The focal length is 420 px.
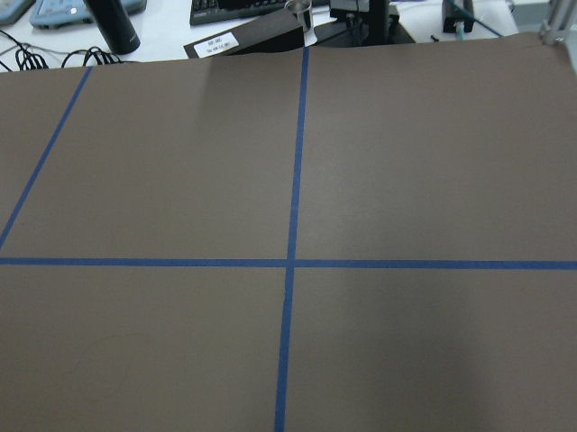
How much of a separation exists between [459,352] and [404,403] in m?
0.076

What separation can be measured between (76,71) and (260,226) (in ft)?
1.667

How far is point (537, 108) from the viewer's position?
571 mm

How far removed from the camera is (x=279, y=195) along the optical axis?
54.9 cm

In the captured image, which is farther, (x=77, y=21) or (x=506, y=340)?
(x=77, y=21)

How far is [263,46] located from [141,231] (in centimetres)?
45.8

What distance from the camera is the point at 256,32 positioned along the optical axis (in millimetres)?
814

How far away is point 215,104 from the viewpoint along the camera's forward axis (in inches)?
26.03

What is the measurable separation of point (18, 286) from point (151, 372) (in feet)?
0.736

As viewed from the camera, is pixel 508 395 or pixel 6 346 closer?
pixel 508 395

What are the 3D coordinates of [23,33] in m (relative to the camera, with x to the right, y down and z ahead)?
(-0.678, -0.464, 1.059)

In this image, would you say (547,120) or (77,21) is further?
(77,21)

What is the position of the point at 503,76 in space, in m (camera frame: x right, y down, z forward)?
(0.316, -0.203, 0.611)

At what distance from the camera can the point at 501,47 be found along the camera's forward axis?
647 mm

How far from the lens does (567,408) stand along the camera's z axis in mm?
377

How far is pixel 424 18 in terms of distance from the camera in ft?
2.864

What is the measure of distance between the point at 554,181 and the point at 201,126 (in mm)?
486

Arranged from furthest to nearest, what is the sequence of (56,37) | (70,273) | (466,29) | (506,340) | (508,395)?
(56,37) > (466,29) > (70,273) > (506,340) > (508,395)

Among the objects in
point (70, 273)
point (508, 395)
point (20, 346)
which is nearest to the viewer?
point (508, 395)

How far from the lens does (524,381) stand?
394mm

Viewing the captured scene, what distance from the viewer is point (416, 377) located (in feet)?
1.339

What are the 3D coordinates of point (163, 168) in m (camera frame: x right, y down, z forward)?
(-0.181, -0.066, 0.602)

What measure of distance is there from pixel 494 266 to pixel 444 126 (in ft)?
0.704
